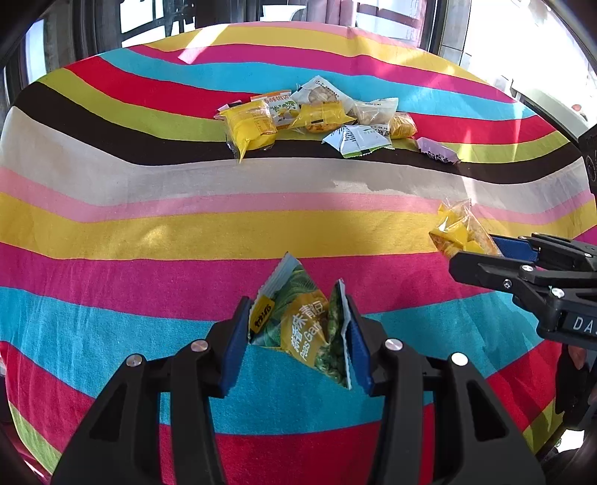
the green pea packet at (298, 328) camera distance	0.095 m
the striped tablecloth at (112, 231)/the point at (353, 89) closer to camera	The striped tablecloth at (112, 231)
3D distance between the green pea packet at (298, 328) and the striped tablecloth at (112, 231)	0.187 m
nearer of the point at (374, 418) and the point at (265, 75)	The point at (374, 418)
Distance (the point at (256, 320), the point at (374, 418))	0.083 m
